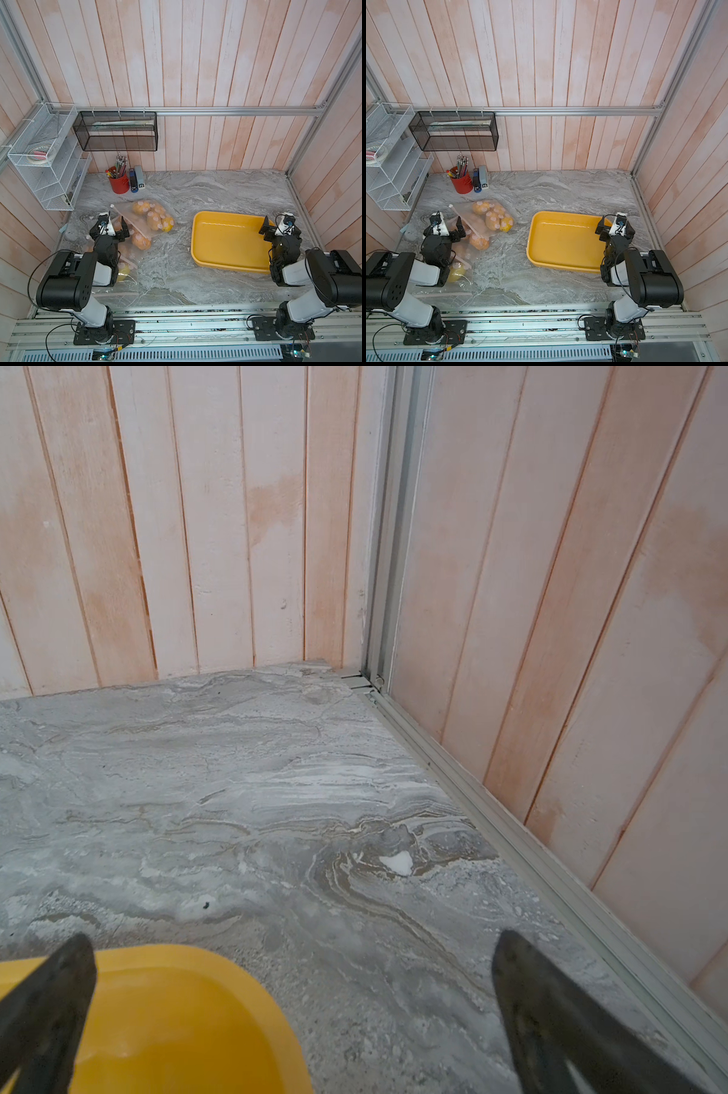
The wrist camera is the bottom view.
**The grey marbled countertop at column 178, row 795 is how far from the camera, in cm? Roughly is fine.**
Estimated at 30 centimeters.

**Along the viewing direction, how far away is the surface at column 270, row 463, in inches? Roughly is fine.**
Close to 16 inches.

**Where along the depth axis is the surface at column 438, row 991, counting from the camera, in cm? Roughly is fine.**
I'd estimate 22 centimeters.

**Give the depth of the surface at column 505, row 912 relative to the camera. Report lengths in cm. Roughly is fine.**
I'd say 26 centimeters.

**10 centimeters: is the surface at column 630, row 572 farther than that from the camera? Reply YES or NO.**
YES

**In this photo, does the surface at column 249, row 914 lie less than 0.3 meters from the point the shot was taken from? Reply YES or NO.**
YES

